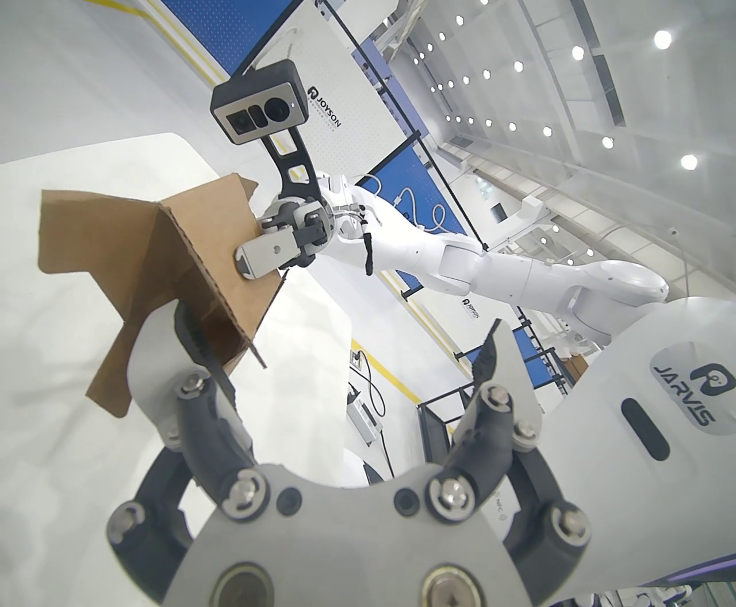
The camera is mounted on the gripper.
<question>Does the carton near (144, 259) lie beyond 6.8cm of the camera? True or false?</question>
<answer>true</answer>
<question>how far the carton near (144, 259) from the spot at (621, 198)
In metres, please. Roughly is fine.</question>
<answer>Around 5.85m.</answer>
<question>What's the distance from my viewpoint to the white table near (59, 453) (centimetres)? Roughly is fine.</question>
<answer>Approximately 20cm.</answer>
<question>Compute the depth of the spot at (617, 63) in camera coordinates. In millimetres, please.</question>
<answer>2756mm or so.</answer>
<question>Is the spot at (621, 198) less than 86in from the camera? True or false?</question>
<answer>false</answer>
